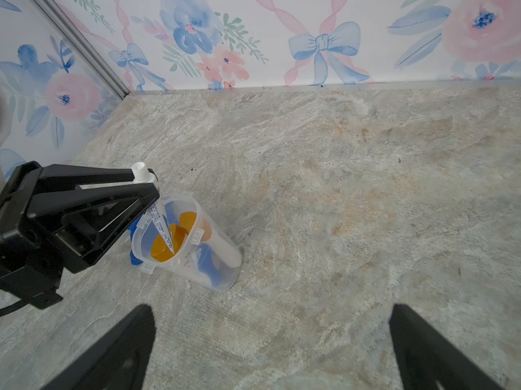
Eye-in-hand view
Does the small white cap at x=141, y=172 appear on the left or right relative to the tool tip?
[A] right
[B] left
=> [B] left
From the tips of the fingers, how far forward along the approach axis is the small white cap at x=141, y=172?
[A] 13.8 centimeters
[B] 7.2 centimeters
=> [A] 13.8 centimeters
